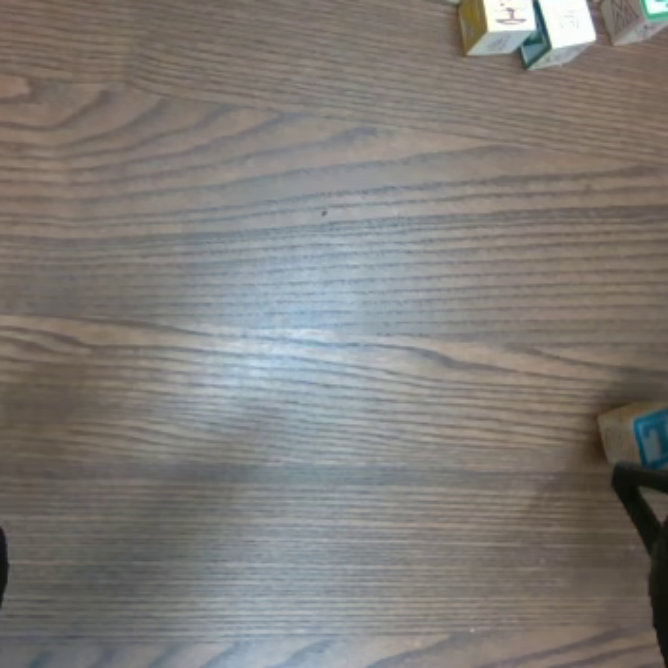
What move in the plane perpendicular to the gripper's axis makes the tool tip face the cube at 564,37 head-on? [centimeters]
Right by 14.0 cm, then up by 6.7 cm.
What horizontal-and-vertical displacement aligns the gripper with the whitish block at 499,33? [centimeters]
Right by 10.1 cm, then up by 6.9 cm.
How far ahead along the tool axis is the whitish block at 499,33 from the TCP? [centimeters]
Roughly 31.0 cm.
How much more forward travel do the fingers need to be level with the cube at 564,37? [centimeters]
Roughly 31.5 cm.
